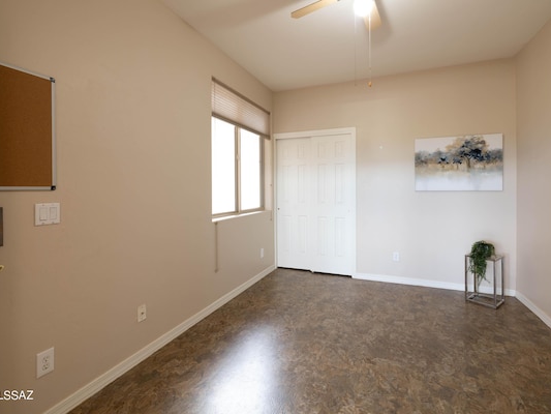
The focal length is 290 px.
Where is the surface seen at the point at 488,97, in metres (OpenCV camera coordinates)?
(2.47, -1.27, 3.32)

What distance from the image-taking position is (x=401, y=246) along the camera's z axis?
12.4ft

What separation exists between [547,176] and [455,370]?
77.0 inches

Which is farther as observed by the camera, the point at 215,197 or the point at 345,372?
the point at 215,197

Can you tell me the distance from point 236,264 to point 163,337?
3.98 feet

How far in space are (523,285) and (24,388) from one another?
14.0ft

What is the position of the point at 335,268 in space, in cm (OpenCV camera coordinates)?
(87, 89, 417)

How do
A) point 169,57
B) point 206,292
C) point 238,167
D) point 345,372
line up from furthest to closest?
point 238,167
point 206,292
point 169,57
point 345,372

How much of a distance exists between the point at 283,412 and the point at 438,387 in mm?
1004

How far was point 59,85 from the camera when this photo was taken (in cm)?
162

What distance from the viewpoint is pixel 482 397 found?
172 cm

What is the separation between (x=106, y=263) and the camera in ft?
6.26

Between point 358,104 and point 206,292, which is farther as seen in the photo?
point 358,104

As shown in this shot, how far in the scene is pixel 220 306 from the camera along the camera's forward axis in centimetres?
310

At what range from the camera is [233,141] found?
11.6ft

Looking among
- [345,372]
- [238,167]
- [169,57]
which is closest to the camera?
[345,372]

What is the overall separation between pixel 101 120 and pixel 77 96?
18cm

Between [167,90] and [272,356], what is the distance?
225 cm

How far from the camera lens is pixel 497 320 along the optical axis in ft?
8.90

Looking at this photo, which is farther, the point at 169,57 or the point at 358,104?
the point at 358,104

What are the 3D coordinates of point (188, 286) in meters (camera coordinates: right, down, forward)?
(-0.79, 0.72, 2.65)

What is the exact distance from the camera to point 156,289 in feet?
7.57

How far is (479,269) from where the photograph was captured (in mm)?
3091
